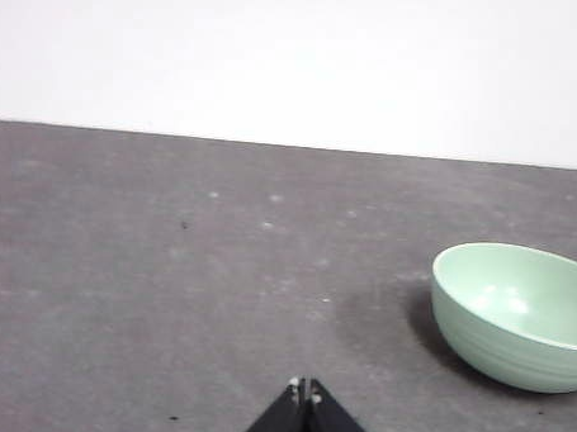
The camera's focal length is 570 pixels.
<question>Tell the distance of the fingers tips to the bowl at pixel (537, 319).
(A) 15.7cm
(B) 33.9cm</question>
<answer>B</answer>
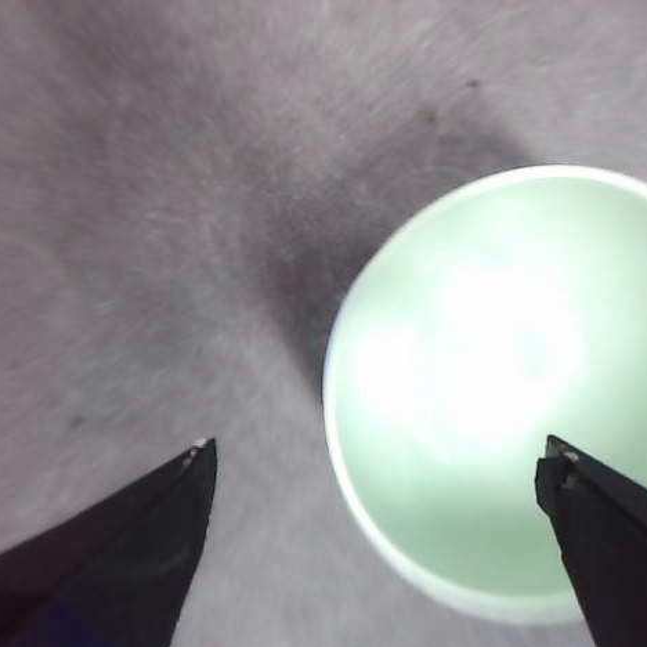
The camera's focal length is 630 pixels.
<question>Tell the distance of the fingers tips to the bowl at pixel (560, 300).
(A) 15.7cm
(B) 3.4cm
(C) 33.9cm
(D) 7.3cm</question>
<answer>A</answer>
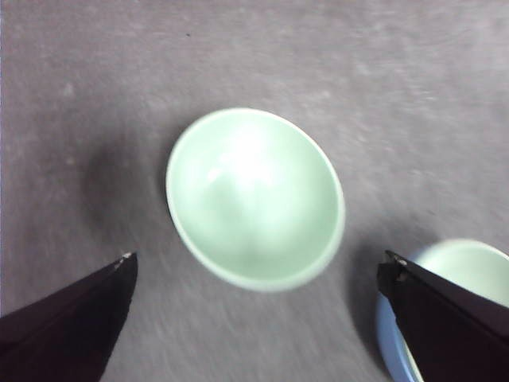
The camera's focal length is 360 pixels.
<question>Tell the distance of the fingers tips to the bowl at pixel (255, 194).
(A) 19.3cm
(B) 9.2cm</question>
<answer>A</answer>
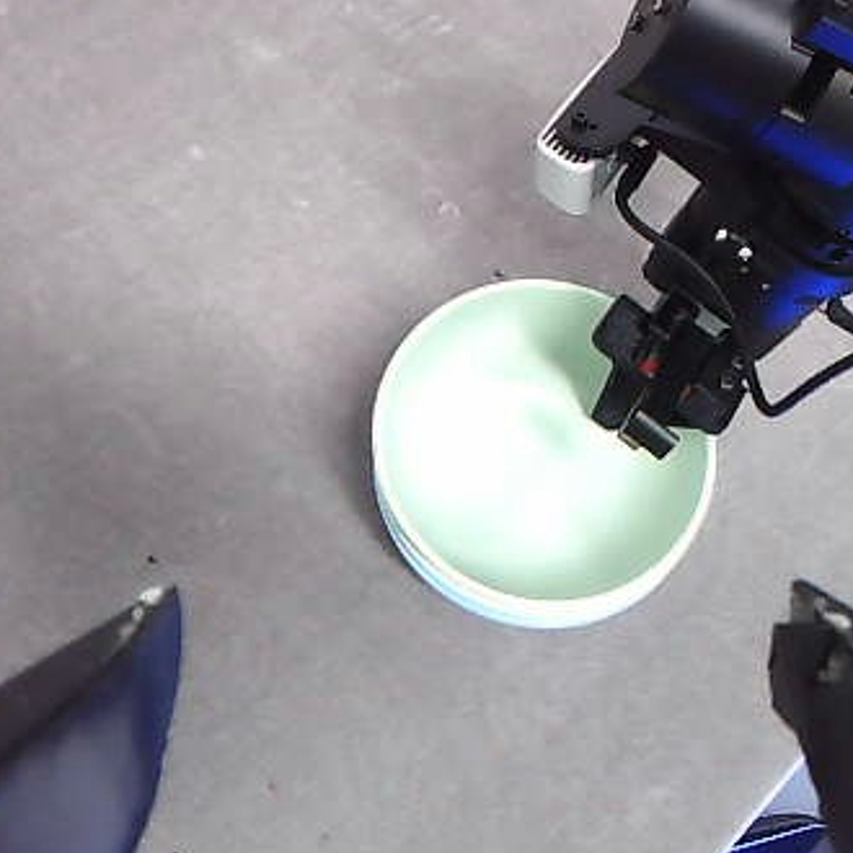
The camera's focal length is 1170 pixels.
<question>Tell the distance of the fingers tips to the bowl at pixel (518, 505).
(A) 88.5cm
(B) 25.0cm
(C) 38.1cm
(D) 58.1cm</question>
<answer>C</answer>
